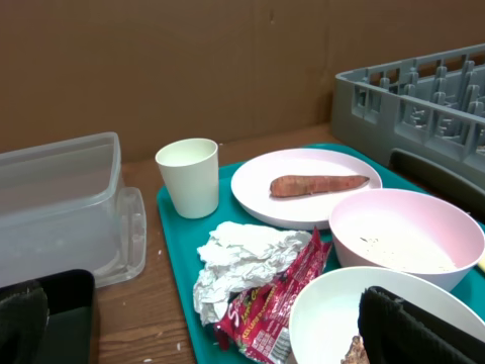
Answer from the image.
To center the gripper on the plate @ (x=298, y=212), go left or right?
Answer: Right
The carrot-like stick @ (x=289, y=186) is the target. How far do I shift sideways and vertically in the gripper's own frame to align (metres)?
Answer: Right by 0.106 metres and down by 0.111 metres
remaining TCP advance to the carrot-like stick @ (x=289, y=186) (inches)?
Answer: 11.6 inches
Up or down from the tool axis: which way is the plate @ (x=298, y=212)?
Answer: Down
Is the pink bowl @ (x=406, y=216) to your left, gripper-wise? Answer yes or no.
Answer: No
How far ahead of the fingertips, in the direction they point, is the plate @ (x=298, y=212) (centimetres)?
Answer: 26.7 centimetres
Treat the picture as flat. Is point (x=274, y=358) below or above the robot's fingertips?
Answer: Below
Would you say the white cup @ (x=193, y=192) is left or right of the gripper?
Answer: Left
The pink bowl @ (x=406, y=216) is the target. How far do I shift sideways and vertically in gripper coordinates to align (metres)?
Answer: Right by 0.205 metres and down by 0.103 metres
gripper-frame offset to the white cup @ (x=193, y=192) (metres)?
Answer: Left by 0.012 metres, down by 0.108 metres and forward by 0.272 metres
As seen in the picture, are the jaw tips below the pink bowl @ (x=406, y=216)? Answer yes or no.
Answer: Yes
